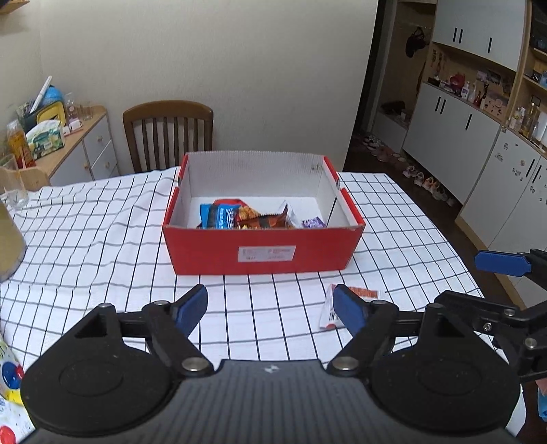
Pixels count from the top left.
In the depth comparison of the orange-brown packet @ (265, 220) and the low cabinet, the closer one is the orange-brown packet.
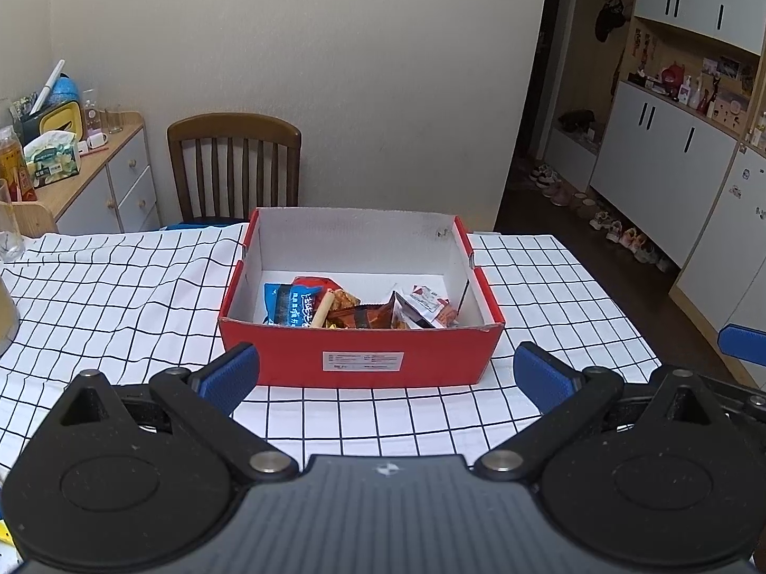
In the depth comparison of the blue packet and the cabinet, the closer one is the blue packet.
